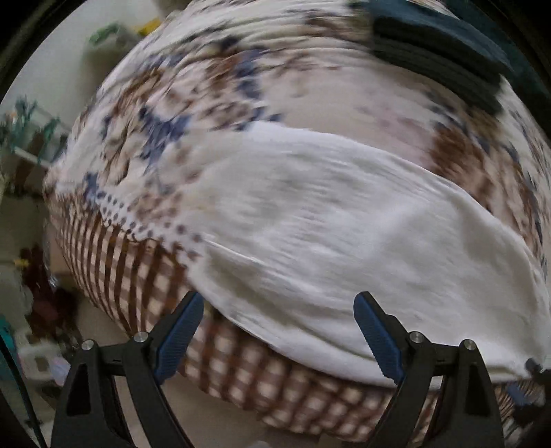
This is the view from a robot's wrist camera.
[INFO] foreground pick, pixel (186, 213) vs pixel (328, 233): pixel (328, 233)
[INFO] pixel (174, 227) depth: 21.2 cm
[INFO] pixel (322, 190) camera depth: 18.9 cm
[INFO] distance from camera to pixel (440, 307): 16.0 cm
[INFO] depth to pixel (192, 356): 19.5 cm
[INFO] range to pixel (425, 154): 20.2 cm
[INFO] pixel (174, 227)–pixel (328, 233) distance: 16.0 cm
